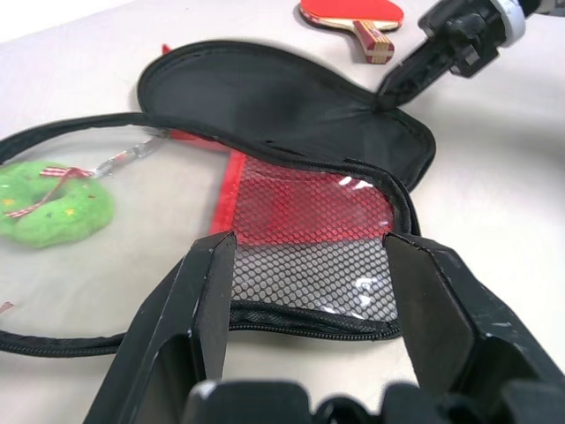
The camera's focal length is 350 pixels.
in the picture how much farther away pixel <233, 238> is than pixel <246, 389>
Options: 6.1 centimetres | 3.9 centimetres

6.1 centimetres

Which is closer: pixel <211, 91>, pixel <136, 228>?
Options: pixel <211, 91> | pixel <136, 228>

pixel <136, 228>

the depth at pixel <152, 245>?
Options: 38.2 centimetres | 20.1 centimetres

20.1 centimetres

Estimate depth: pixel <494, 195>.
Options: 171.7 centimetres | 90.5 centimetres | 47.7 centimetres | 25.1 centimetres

25.1 centimetres

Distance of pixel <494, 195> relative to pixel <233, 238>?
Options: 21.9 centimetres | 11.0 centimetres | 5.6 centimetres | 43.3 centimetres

21.9 centimetres

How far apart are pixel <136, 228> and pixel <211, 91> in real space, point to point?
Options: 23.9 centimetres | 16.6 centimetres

16.6 centimetres

